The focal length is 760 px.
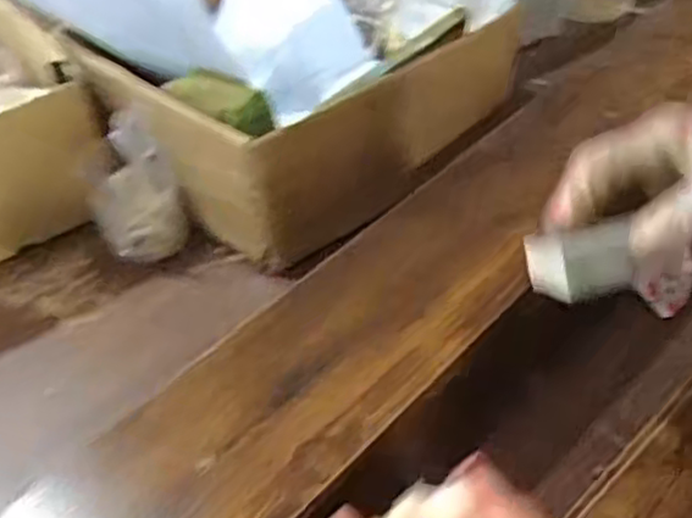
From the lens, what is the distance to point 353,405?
0.440 meters

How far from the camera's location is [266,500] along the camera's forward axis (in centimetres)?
41.1

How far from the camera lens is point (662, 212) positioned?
35.7 cm

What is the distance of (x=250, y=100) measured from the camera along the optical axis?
60.3 cm

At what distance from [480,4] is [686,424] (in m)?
0.407

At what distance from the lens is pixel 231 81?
24.56 inches

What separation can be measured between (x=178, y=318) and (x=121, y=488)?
0.700 feet

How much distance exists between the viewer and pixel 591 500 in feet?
1.314

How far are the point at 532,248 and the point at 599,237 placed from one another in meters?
0.040

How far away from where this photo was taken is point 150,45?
645 millimetres

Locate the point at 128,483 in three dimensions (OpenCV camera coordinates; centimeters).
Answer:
(-11.0, 11.9, 42.0)

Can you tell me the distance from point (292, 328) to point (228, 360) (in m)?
0.042

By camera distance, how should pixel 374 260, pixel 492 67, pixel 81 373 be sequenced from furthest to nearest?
pixel 492 67 > pixel 81 373 > pixel 374 260

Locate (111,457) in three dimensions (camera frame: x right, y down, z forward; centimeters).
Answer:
(-12.0, 10.7, 43.0)

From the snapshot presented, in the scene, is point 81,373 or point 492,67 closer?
point 81,373

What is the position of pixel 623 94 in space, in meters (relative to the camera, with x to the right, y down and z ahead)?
(0.234, -0.139, 0.618)

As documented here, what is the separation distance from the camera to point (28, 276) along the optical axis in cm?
64.6

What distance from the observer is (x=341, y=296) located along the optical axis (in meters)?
0.504

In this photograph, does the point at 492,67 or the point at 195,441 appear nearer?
the point at 195,441

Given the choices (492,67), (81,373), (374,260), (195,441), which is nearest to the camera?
(195,441)

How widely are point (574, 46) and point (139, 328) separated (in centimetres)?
60.8

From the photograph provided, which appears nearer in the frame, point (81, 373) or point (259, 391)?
point (259, 391)

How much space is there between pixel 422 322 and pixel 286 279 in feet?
0.604
